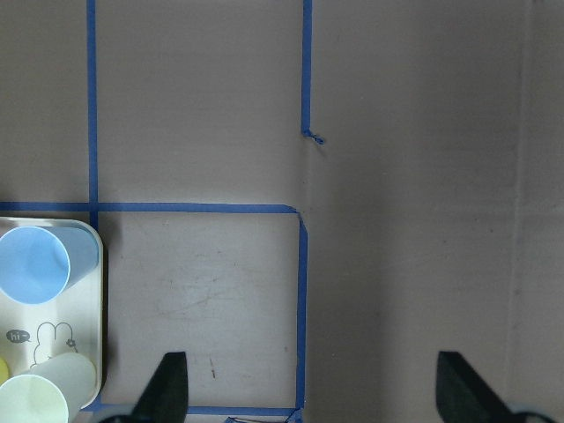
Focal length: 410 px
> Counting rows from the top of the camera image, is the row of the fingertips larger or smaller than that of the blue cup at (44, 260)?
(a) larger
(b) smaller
(a) larger
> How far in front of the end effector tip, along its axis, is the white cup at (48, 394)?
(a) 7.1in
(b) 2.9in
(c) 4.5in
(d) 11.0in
(d) 11.0in
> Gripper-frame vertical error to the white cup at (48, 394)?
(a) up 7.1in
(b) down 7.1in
(b) down 7.1in
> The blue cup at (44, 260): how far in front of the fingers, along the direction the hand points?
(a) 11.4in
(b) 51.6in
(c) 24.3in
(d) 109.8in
(a) 11.4in
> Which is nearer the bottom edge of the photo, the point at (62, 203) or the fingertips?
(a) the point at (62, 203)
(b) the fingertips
(b) the fingertips
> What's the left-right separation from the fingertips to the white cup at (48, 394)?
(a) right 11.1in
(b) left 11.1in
(b) left 11.1in
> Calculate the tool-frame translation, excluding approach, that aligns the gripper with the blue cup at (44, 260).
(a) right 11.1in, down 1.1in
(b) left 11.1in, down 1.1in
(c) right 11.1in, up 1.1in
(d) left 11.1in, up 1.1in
(b) left 11.1in, down 1.1in
